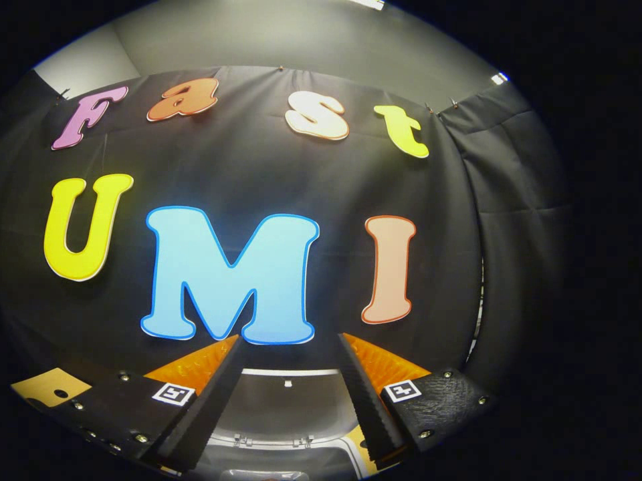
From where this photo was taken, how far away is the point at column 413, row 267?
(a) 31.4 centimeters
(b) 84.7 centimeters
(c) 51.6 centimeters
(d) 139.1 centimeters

(c) 51.6 centimeters

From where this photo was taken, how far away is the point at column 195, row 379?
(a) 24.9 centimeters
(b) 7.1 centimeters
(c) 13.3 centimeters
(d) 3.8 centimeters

(b) 7.1 centimeters

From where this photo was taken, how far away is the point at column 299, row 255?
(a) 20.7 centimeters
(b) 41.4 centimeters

(b) 41.4 centimeters

